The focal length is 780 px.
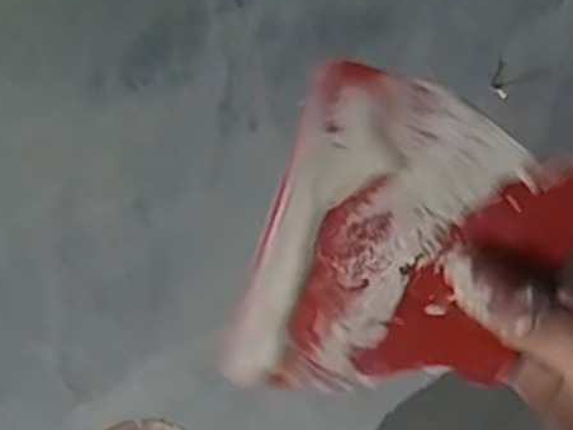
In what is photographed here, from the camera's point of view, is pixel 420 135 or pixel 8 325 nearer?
pixel 420 135

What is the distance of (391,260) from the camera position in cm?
26.1

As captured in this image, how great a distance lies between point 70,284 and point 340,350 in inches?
11.13

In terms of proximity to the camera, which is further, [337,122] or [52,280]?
[52,280]

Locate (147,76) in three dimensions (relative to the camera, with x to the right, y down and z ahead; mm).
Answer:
(-81, -80, 462)

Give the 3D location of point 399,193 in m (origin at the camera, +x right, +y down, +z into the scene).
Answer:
(0.036, -0.007, 0.246)

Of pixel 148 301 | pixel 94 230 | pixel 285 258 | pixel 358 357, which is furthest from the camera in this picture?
pixel 148 301

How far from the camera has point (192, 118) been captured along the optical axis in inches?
19.62

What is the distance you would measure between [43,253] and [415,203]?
30.9 centimetres

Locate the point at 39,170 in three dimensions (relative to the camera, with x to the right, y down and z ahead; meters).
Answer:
(-0.140, -0.025, 0.455)

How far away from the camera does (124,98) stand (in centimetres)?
46.0

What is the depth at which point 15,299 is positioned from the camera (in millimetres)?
497

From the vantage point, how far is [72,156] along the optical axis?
0.459 meters

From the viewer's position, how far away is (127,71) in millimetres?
452

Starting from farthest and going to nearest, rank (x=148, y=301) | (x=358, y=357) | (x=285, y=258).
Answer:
(x=148, y=301)
(x=358, y=357)
(x=285, y=258)

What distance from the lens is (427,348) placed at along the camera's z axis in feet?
0.943

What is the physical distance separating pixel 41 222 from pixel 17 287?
0.047 m

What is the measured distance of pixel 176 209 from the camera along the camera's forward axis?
52.4 centimetres

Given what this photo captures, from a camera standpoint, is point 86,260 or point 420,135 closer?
point 420,135

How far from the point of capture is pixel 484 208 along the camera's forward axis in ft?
0.827

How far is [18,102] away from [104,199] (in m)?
0.089

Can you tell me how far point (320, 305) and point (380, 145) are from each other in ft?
0.210
